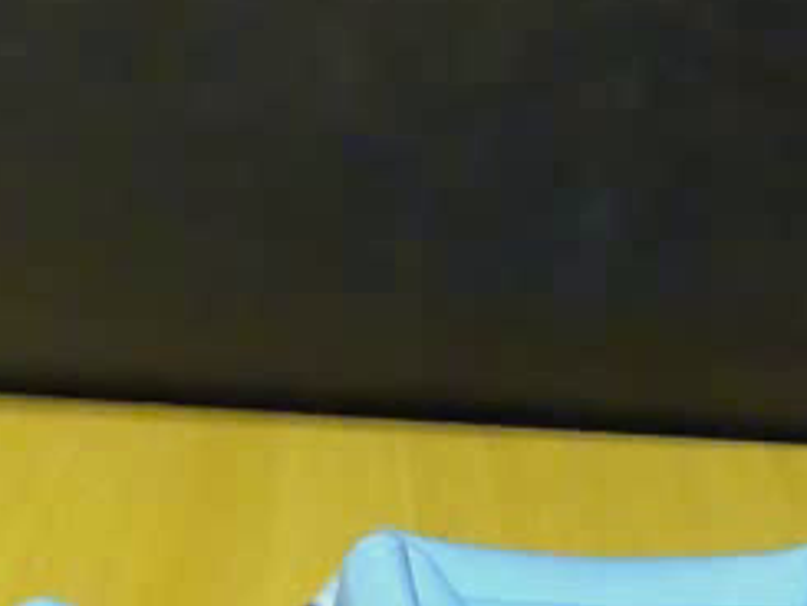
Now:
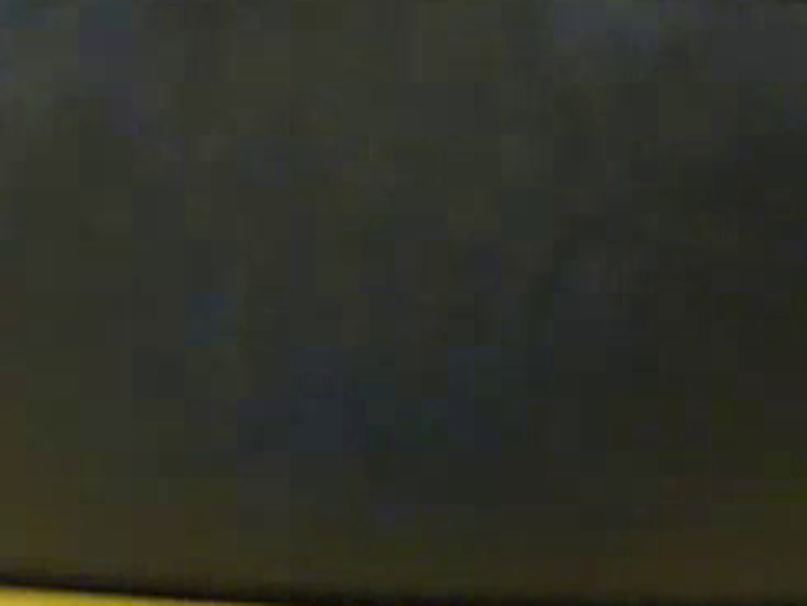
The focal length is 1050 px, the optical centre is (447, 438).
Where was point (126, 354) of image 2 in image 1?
[211, 91]
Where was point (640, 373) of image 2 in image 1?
out of view
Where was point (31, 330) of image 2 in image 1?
[87, 64]
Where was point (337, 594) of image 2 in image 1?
[466, 411]
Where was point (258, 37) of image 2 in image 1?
out of view
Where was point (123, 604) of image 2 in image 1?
[197, 421]
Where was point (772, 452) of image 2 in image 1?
out of view
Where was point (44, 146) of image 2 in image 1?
out of view
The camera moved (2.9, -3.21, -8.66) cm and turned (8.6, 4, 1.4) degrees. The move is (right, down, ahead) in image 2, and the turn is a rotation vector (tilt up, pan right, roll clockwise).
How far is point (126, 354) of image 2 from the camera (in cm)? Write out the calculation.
In image 1: (211, 91)
Lens distortion: too large to triangulate
Depth ≈ 37.5 cm
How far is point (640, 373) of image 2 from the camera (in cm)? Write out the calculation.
In image 1: out of view, so can't triangulate
Depth ≈ 40.8 cm
